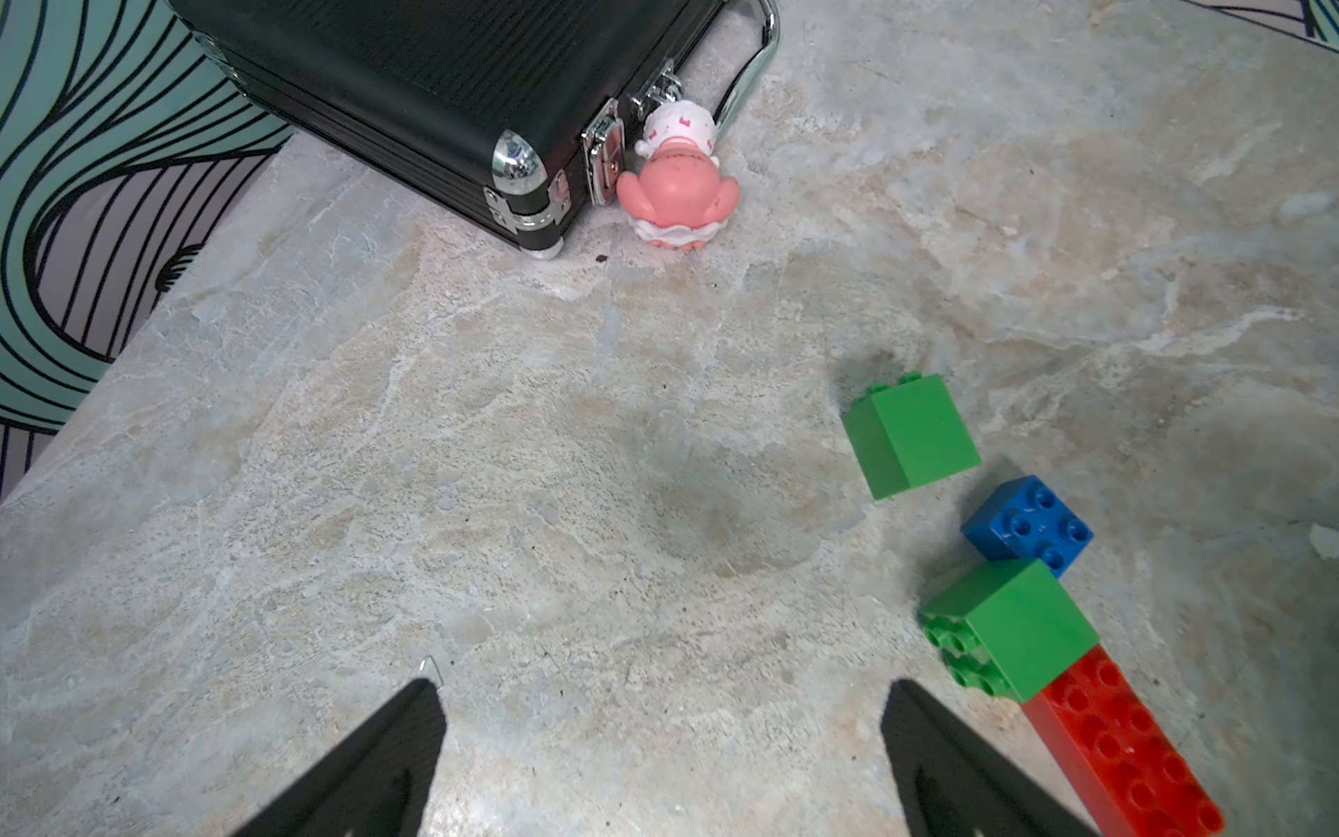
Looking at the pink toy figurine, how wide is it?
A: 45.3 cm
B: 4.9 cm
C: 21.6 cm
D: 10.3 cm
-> B: 4.9 cm
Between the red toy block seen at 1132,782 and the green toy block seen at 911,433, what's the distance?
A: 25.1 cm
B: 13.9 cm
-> B: 13.9 cm
